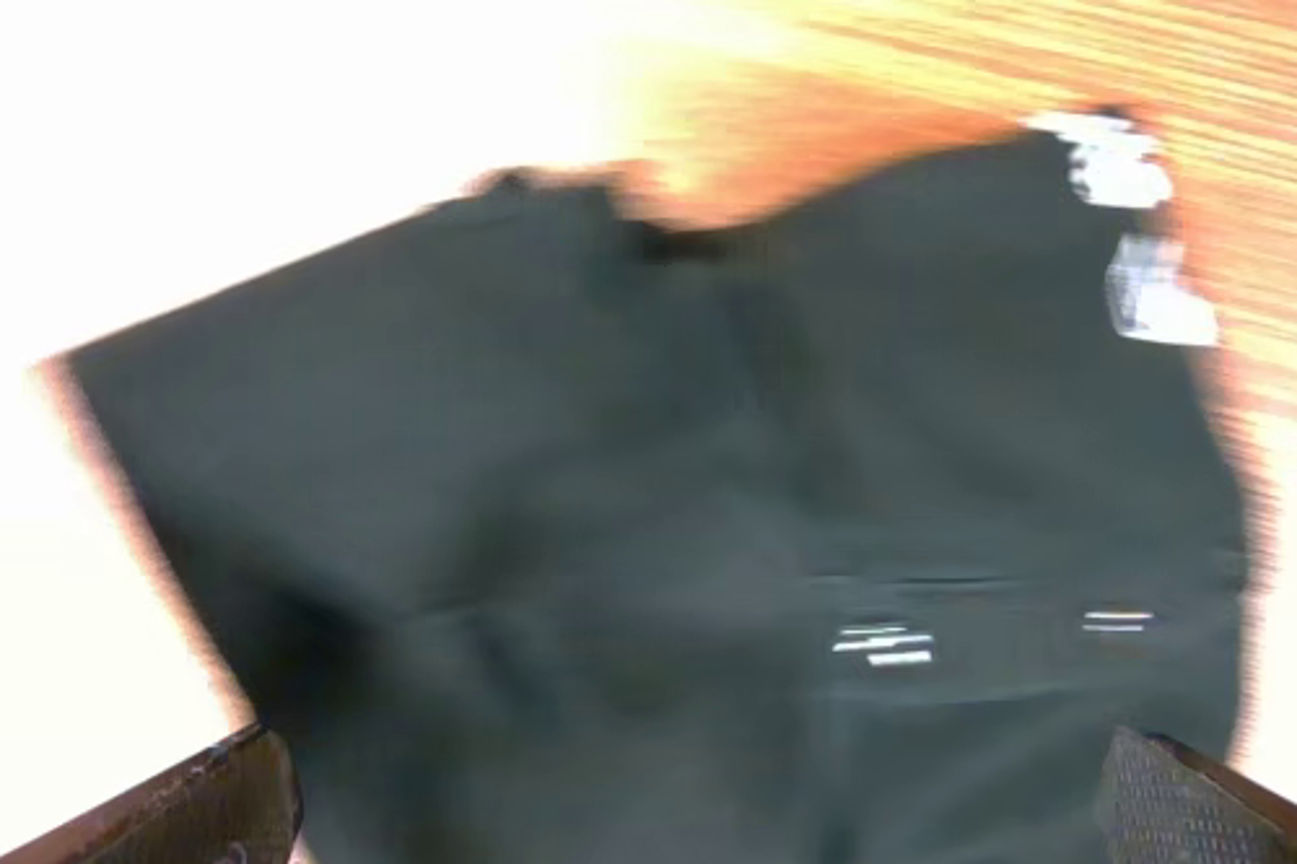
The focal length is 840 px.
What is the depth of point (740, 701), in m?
0.229
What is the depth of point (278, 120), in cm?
23.0
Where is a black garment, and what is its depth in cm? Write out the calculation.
Pixel: (566, 460)
Opposite edges: (184, 590), (1239, 500)
Span in the image = √((1239 − 184)² + (590 − 500)²) = 1059 px
True span ≈ 28.8 cm
Depth = focal length × true span / span in the image = 840 × 28.8 / 1059 = 22.8 cm
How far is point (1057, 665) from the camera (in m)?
0.222
